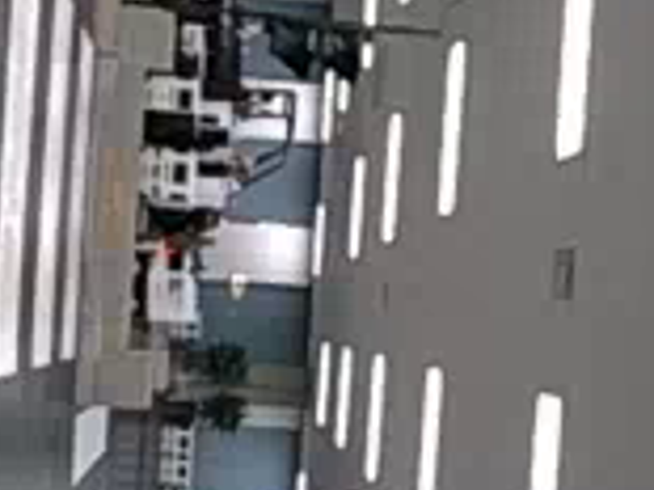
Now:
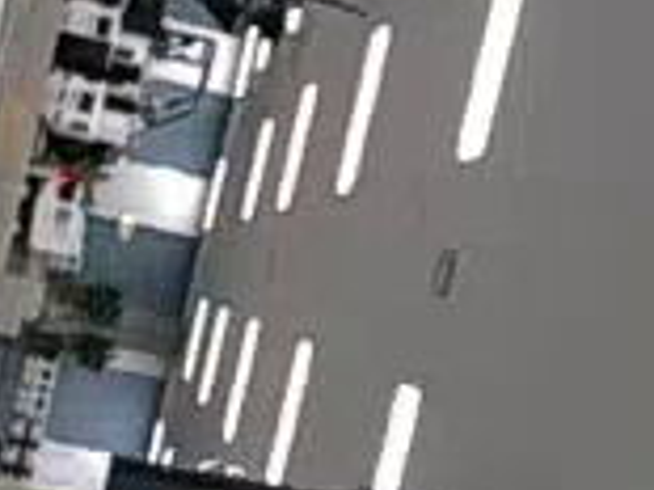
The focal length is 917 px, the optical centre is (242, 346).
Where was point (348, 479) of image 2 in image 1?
out of view
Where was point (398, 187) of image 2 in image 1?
[500, 198]
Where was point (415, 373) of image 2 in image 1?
[551, 382]
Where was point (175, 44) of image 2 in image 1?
[256, 101]
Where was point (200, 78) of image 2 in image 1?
[286, 129]
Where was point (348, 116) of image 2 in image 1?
[438, 137]
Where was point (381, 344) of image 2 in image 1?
[512, 358]
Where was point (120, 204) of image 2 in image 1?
[228, 266]
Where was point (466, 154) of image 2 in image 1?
[564, 152]
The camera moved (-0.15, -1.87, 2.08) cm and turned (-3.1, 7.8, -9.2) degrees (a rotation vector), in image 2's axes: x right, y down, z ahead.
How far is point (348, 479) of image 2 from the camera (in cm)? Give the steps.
Same point in image 1: out of view, so can't triangulate
Depth ≈ 496.2 cm
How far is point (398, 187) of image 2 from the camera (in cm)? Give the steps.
Same point in image 1: (500, 198)
Lens distortion: small
With the camera's turn undone = (500, 198) rotated by (3.1, -7.8, 9.2) degrees = (395, 185)
Parallax in x = 395 - 398 = -3 px, too small to triangulate
Depth ≈ 521.7 cm
